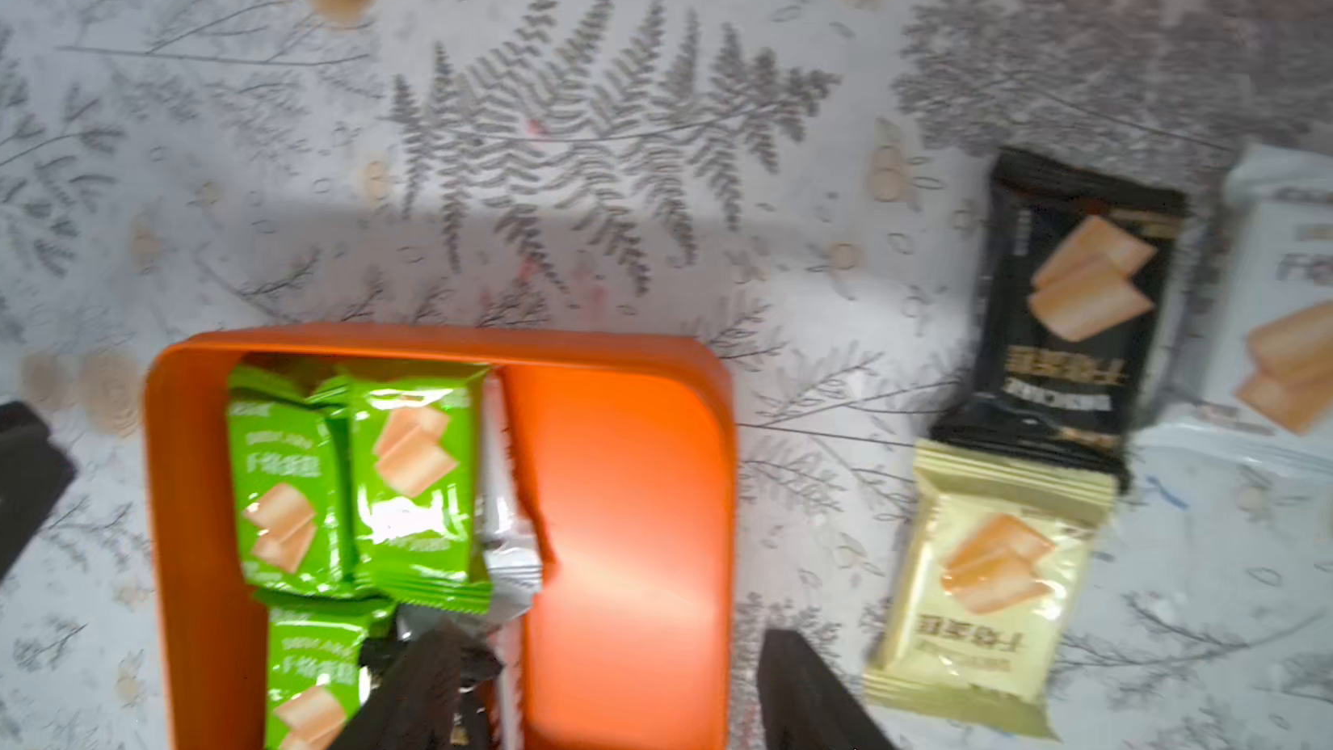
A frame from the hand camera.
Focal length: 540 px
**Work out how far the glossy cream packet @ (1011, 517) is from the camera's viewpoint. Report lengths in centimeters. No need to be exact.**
About 16 centimeters from the camera.

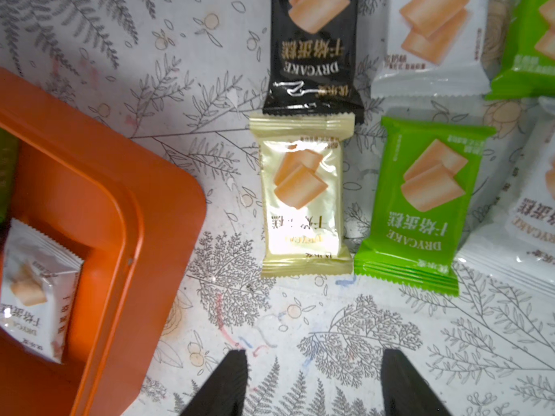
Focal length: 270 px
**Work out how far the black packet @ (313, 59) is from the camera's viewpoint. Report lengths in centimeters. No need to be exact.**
About 13 centimeters from the camera.

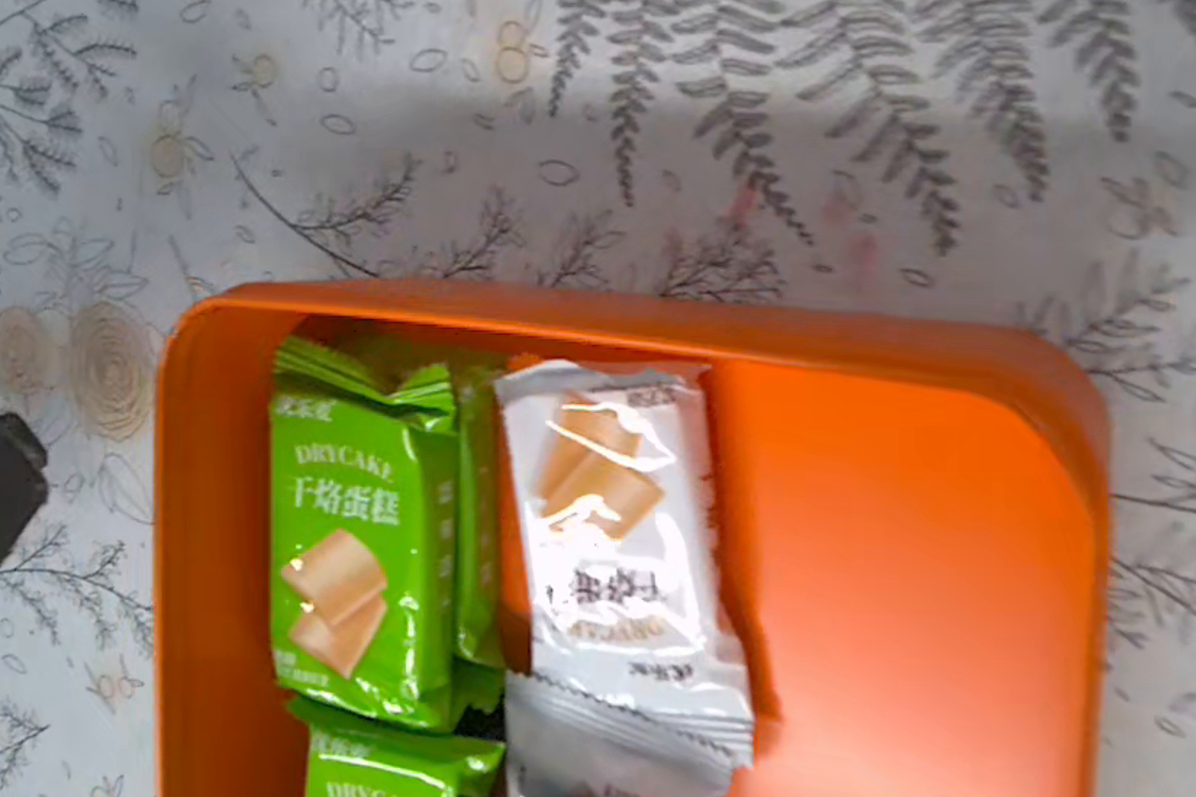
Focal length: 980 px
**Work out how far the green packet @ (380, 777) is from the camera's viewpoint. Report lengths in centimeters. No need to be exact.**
About 22 centimeters from the camera.

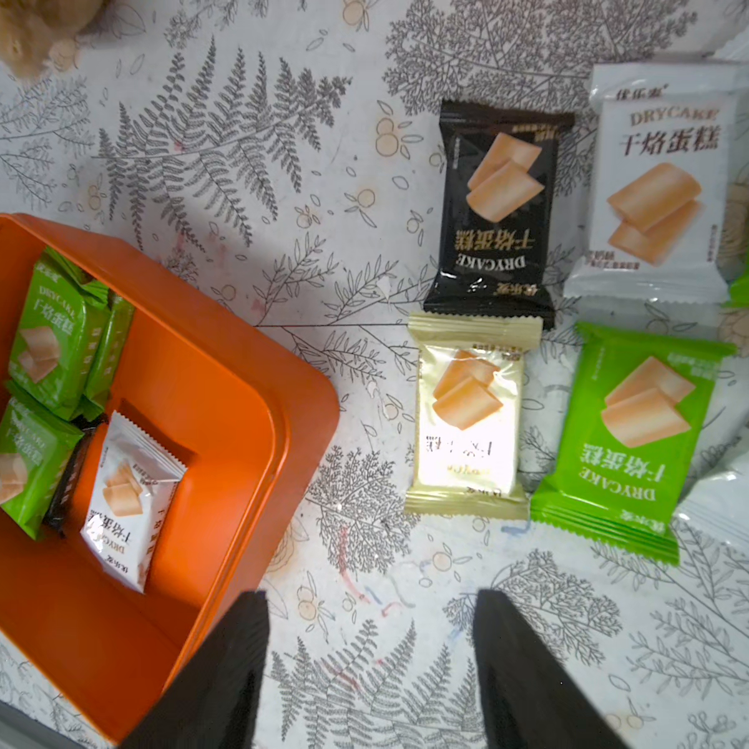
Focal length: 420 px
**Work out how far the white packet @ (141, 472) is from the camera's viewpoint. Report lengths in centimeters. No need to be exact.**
About 23 centimeters from the camera.

